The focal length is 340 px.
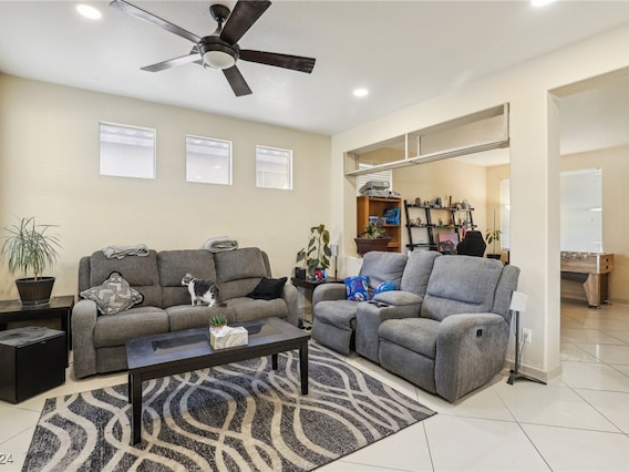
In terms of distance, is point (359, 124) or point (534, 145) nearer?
point (534, 145)

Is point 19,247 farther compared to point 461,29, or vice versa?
point 19,247

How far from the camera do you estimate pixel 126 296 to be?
327 centimetres

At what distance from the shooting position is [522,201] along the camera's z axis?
3125mm

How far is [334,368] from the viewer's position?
123 inches

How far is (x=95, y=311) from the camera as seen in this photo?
9.41 ft

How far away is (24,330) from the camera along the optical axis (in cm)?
271

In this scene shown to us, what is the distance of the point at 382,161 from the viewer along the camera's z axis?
582cm

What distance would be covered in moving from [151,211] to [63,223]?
0.87 m

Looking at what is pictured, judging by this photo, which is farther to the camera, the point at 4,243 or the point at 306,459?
the point at 4,243

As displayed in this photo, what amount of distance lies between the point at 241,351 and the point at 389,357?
52.4 inches

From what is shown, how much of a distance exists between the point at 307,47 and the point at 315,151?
2516 mm

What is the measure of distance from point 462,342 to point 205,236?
10.5 ft

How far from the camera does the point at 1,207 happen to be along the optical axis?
323 cm

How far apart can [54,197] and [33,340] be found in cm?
165

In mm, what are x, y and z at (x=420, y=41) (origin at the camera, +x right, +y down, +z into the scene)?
(852, -1571, 2754)

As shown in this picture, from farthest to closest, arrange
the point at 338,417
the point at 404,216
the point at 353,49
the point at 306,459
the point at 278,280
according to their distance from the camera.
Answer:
the point at 404,216
the point at 278,280
the point at 353,49
the point at 338,417
the point at 306,459

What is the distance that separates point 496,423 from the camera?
7.48 feet

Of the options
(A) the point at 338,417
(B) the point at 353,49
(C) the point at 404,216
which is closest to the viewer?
(A) the point at 338,417

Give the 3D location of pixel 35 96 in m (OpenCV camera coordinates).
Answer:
(-2.86, -1.43, 3.38)

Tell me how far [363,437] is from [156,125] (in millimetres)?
3896

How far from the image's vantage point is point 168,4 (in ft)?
7.45

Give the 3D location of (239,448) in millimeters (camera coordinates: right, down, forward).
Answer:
(-442, 1249, 1974)
